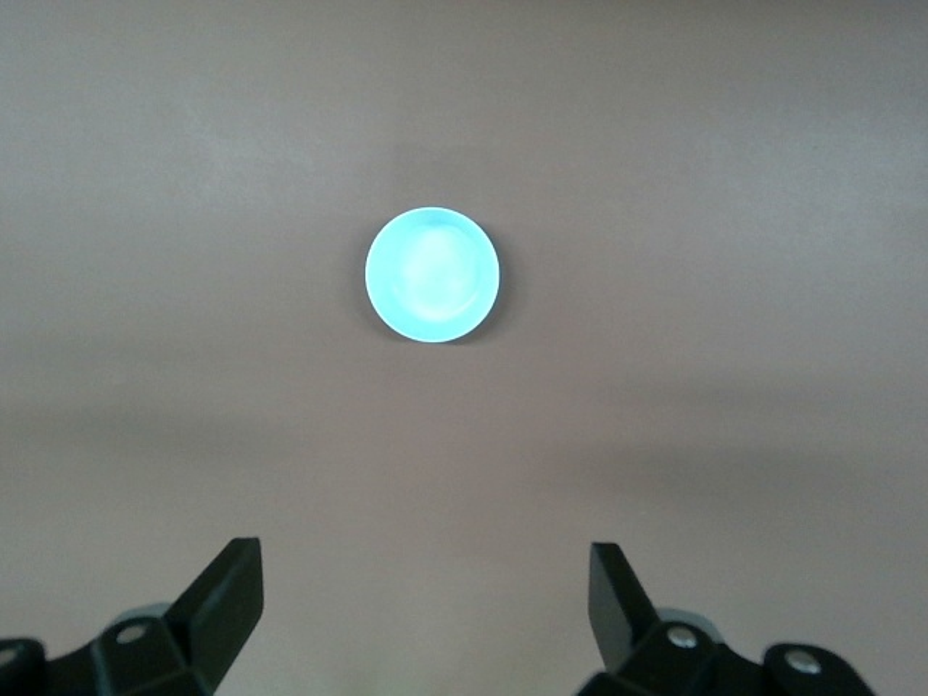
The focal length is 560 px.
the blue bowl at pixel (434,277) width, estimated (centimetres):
12.3
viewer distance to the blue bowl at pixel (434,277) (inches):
21.3
